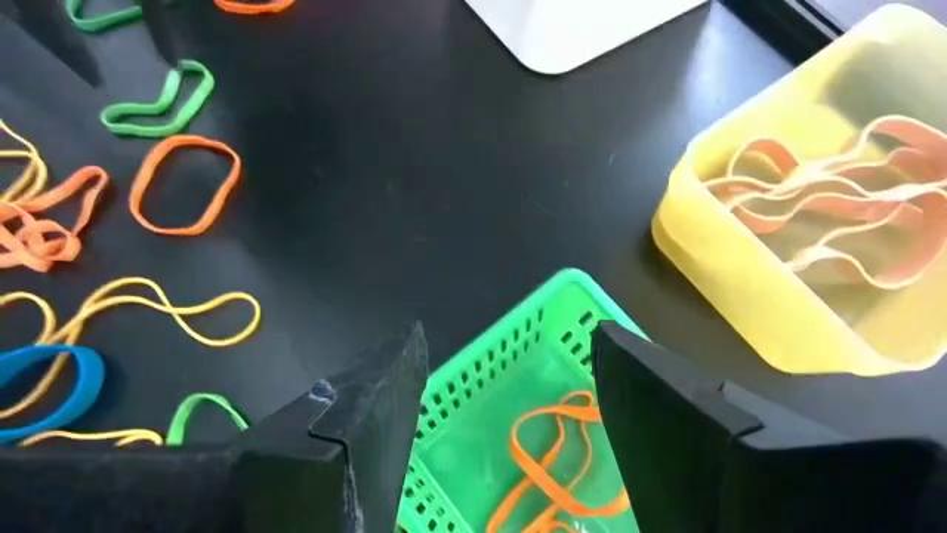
**Question:** State which way the yellow basket @ 876,61 must move sideways for it to be horizontally centred in the photo.
(A) right
(B) left
**Answer:** (B) left

**Question:** The yellow basket @ 876,61 is where the green basket @ 524,363 has to end up. Which way does it move, left or right?
(A) left
(B) right
**Answer:** (B) right

**Question:** Would going 40 cm forward take the gripper's fingertips beyond the yellow basket @ 876,61?
(A) No
(B) Yes
**Answer:** (B) Yes

**Question:** As seen in the frame, should the yellow basket @ 876,61 be carried up or down to reach the green basket @ 524,363?
(A) down
(B) up
**Answer:** (A) down

